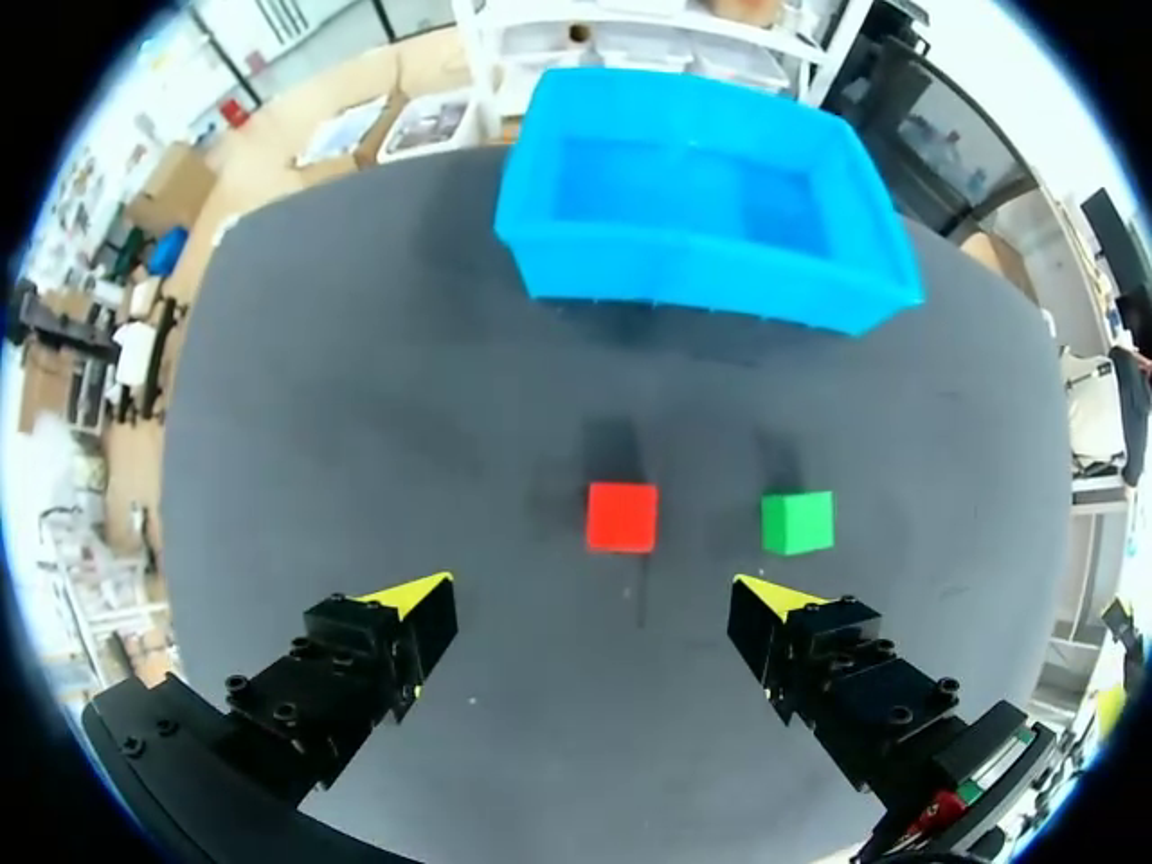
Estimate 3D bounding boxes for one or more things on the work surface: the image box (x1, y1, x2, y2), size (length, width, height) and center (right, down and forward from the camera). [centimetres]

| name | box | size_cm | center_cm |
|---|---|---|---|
| green cube | [761, 491, 835, 556] | [3.4, 3.0, 3.0] | [11.8, 4.8, 17.6] |

